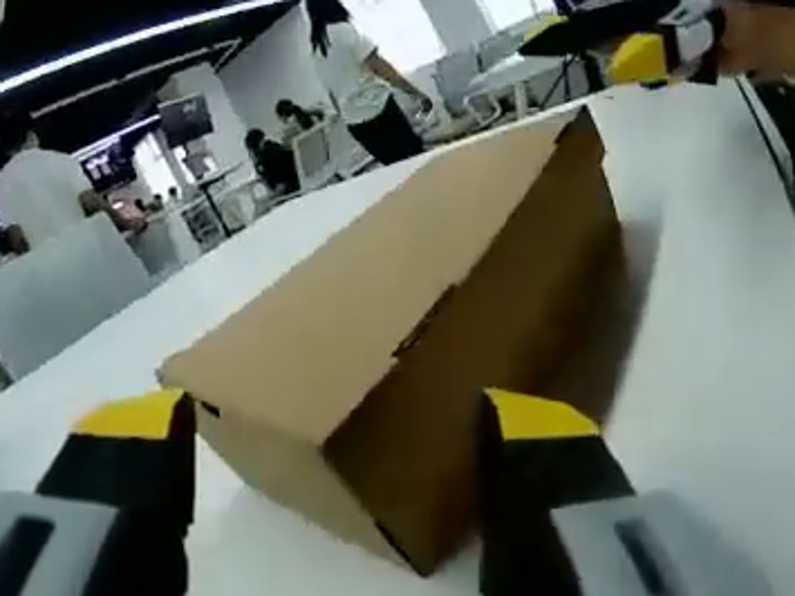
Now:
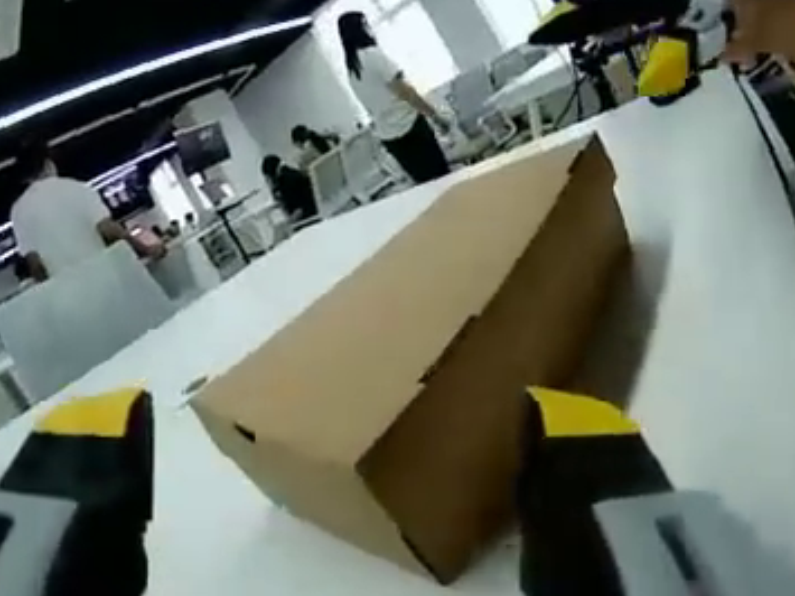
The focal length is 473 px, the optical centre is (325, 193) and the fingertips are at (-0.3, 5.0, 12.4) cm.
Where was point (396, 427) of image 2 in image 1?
[367, 405]
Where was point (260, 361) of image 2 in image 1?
[231, 333]
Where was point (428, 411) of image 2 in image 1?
[402, 388]
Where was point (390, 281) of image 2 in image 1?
[365, 250]
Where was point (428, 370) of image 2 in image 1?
[403, 343]
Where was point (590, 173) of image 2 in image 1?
[577, 146]
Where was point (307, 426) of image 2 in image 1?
[276, 403]
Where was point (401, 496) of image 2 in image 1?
[374, 480]
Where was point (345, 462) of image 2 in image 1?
[314, 442]
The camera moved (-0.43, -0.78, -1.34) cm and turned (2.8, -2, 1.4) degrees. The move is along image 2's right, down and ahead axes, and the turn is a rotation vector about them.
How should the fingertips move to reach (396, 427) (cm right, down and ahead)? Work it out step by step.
Match in image 1: (367, 405)
Lens distortion: too large to triangulate
Depth by eye ≈ 14.5 cm
Right of the camera ≈ 2.4 cm
Down from the camera ≈ 7.9 cm
Offset = (right, down, depth) - fingertips = (2.4, 7.9, 14.5) - (-0.3, 5.0, 12.4) = (2.7, 2.9, 2.1) cm
Is that point where the fingertips would close? no
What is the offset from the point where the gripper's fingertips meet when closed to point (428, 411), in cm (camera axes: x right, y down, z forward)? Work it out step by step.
Match in image 1: (402, 388)
Lens distortion: too large to triangulate
Depth by eye ≈ 15.6 cm
Right of the camera ≈ 3.7 cm
Down from the camera ≈ 7.9 cm
Offset = (right, down, depth) - fingertips = (3.7, 7.9, 15.6) - (-0.3, 5.0, 12.4) = (4.0, 2.9, 3.2) cm
Is that point where the fingertips would close? no
